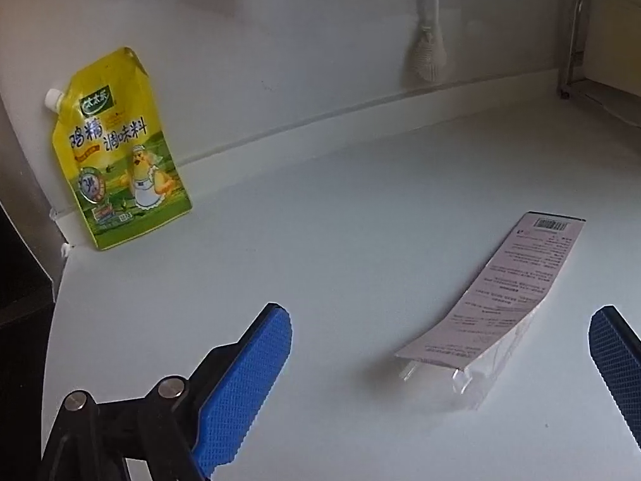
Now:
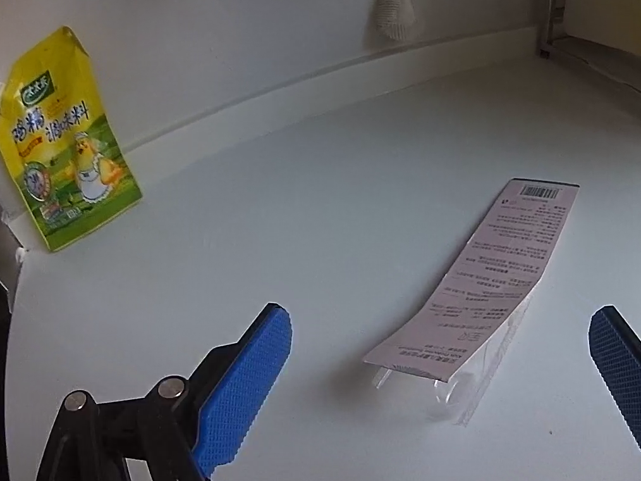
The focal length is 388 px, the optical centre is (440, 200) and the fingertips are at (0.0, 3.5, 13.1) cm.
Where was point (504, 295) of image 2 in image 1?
[514, 310]
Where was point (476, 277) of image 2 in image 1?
[491, 294]
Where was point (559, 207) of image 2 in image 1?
[566, 238]
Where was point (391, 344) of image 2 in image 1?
[419, 343]
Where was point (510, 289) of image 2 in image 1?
[519, 305]
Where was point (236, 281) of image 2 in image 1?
[269, 286]
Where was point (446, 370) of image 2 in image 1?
[464, 362]
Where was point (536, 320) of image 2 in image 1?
[540, 332]
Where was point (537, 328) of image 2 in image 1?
[540, 338]
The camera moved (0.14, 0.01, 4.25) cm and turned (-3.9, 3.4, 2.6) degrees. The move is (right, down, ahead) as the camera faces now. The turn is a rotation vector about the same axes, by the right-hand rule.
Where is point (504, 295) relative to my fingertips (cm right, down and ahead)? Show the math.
In image 1: (514, 310)
Lens distortion: too large to triangulate
Depth by eye ≈ 20.0 cm
Right of the camera ≈ 3.4 cm
Down from the camera ≈ 5.1 cm
From the fingertips = (right, down, depth) - fingertips = (3.4, 5.1, 20.0) - (0.0, 3.5, 13.1) = (3.4, 1.6, 6.9) cm
Between the fingers? no
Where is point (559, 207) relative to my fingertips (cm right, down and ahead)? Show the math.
In image 1: (566, 238)
Lens distortion: too large to triangulate
Depth by eye ≈ 26.8 cm
Right of the camera ≈ 8.5 cm
Down from the camera ≈ 0.5 cm
From the fingertips = (right, down, depth) - fingertips = (8.5, 0.5, 26.8) - (0.0, 3.5, 13.1) = (8.5, -3.0, 13.7) cm
Between the fingers? no
